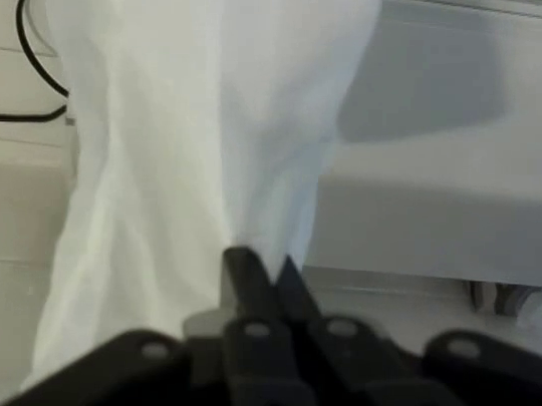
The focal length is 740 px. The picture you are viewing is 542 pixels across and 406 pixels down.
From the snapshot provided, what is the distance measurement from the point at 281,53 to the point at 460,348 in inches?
2.87

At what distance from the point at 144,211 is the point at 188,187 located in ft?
0.045

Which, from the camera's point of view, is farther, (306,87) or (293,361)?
(306,87)

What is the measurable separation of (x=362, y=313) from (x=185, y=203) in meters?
0.573

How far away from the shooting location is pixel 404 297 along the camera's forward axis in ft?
2.485

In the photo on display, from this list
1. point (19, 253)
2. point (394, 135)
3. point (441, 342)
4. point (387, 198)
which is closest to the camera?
point (441, 342)

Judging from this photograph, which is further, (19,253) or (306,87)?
(19,253)

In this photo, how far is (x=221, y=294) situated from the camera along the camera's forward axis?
161mm

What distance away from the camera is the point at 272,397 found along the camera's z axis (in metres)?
0.102

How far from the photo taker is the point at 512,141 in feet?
1.398

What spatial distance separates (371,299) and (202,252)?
587 mm

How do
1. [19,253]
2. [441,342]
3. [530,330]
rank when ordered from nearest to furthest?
[441,342], [19,253], [530,330]

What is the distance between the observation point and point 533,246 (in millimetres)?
525

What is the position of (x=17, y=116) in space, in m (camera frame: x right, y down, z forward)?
(-0.227, -0.079, 0.639)

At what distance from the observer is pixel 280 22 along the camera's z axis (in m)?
0.164

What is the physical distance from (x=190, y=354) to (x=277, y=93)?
2.62 inches

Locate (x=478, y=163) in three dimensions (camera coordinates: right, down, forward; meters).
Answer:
(0.112, -0.022, 0.439)

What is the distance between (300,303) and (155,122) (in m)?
0.058

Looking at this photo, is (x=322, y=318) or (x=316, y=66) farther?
(x=316, y=66)

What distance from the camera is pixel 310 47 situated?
0.537ft

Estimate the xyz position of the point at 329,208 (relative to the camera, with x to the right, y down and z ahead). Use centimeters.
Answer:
(3.4, 0.3, 45.6)

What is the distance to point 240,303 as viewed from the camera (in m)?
0.144

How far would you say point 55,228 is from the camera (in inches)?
26.09
